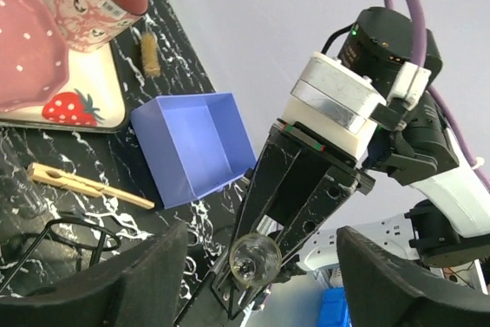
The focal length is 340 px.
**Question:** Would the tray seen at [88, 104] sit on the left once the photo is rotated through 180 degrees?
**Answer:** no

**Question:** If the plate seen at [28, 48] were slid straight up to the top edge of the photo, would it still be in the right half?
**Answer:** no

